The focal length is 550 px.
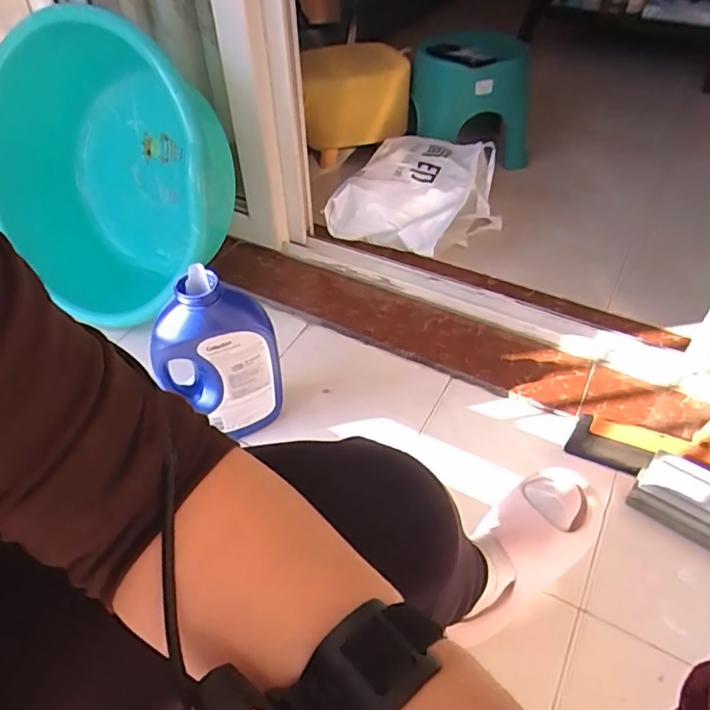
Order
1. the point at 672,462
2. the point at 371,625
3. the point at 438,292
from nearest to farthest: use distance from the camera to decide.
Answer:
the point at 371,625
the point at 672,462
the point at 438,292

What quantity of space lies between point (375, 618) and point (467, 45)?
4.285 feet

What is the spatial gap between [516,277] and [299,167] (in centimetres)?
53.5

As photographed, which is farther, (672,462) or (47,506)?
(672,462)

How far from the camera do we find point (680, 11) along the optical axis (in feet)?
4.987

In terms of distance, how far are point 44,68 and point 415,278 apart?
0.856 metres

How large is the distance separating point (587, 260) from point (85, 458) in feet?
4.089

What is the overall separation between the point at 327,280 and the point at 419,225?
245mm

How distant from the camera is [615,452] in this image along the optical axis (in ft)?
2.759

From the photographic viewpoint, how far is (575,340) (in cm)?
99.7

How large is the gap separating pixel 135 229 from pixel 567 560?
108.5cm

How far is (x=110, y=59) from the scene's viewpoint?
3.372ft

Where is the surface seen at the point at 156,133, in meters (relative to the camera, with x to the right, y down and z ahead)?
(-0.384, -0.428, 1.072)

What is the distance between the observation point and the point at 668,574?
78.8 centimetres

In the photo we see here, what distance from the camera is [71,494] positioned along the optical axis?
0.217 m

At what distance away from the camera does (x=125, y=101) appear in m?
1.066

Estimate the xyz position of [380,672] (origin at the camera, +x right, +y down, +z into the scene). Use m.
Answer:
(0.009, 0.110, 0.193)

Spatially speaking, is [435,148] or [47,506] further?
[435,148]

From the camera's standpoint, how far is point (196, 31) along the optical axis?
107.7 centimetres

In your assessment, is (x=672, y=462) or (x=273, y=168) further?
(x=273, y=168)

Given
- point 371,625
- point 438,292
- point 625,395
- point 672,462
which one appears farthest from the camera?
point 438,292

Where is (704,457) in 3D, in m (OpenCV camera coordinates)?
(0.502, 0.147, 0.797)

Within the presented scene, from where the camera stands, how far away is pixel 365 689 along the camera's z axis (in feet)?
0.628
